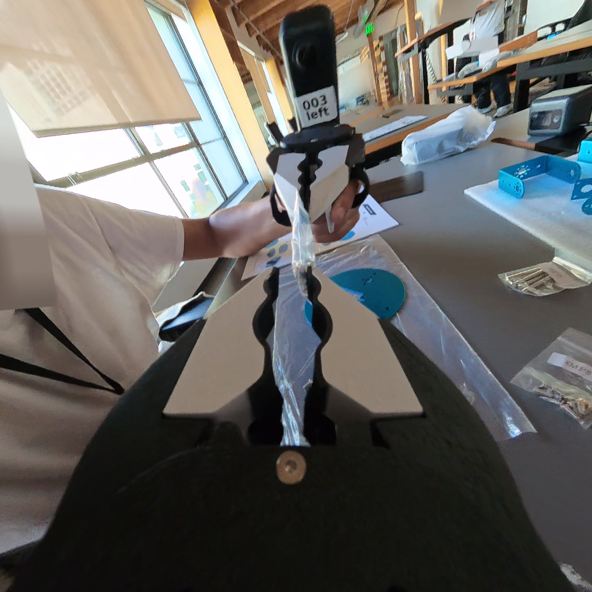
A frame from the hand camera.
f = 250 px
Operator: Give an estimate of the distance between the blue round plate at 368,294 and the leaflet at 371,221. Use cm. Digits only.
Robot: 21.0
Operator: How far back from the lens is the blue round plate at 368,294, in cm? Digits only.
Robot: 29.4
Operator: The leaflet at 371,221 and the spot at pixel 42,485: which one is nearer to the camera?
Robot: spot at pixel 42,485
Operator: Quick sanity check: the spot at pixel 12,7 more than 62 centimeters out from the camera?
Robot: yes
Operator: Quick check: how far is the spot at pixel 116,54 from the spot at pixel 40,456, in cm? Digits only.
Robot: 320.7
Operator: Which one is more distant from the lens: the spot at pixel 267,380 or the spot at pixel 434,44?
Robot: spot at pixel 434,44
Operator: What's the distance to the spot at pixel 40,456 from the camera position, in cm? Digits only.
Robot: 28.2
